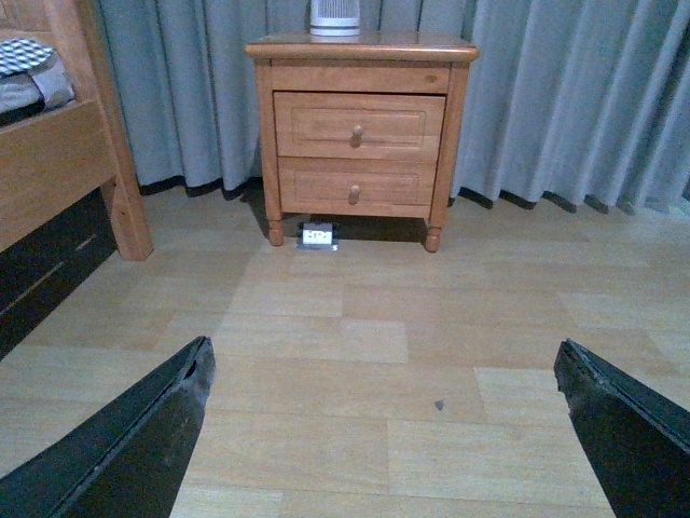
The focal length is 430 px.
Distance from camera: which is greater, point [50, 111] or point [250, 286]? Tell me briefly. Of point [50, 111] and point [250, 286], the one with the larger depth is point [250, 286].
What depth does the camera see the floor at [356, 325] at? Tell me briefly. From the viewpoint of this photo, the floor at [356, 325] is 906 millimetres away.
Point [361, 291] is how far from the camera? Tell me briefly. The estimated depth of point [361, 291] from the camera is 1010 millimetres.
